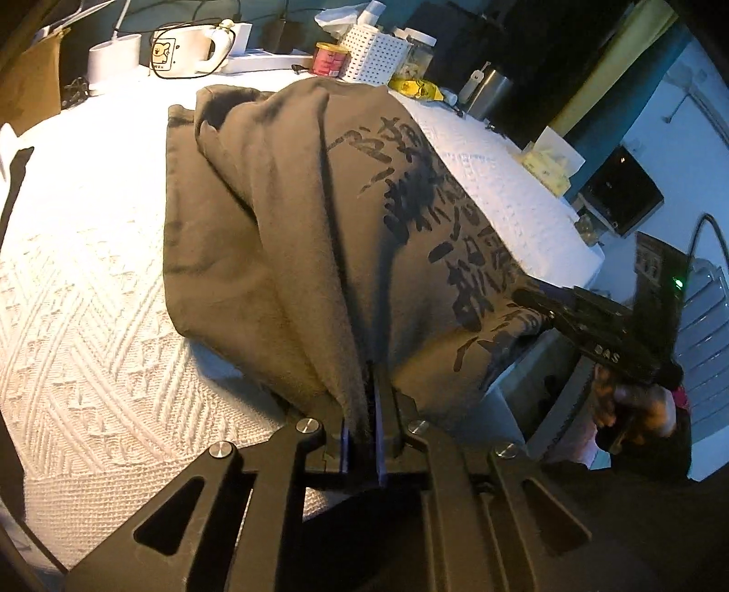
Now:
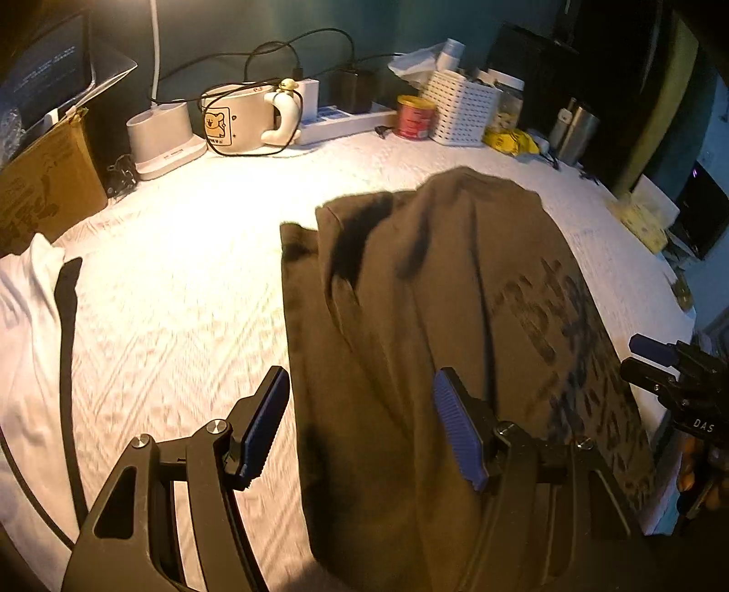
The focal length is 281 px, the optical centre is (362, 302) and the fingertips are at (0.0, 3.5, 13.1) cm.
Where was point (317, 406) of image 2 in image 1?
[183, 202]
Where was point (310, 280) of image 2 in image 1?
[188, 137]
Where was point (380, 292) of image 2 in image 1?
[237, 131]
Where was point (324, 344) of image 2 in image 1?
[194, 169]
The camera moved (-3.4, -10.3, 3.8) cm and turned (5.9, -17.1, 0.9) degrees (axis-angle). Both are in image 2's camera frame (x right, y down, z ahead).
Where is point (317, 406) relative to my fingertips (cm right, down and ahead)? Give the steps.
Match in image 1: (183, 202)
Lens distortion: too large to triangulate
Estimated depth ≈ 14.2 cm
Right of the camera ≈ -2.4 cm
Down from the camera ≈ 5.6 cm
From the fingertips = (right, down, depth) - fingertips = (-2.4, 5.6, 14.2) - (0.0, 3.5, 13.1) = (-2.4, 2.1, 1.1) cm
Between the fingers? no
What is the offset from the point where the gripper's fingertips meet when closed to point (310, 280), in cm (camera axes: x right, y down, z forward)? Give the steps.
Match in image 1: (188, 137)
Lens distortion: too large to triangulate
Estimated depth ≈ 18.8 cm
Right of the camera = (x - centre x) * depth / focal length = (310 - 362) * 18.8 / 281 = -3.5 cm
Down from the camera = (y - centre y) * depth / focal length = (280 - 302) * 18.8 / 281 = -1.5 cm
From the fingertips = (right, down, depth) - fingertips = (-3.5, -1.5, 18.8) - (0.0, 3.5, 13.1) = (-3.5, -5.0, 5.7) cm
Between the fingers? no
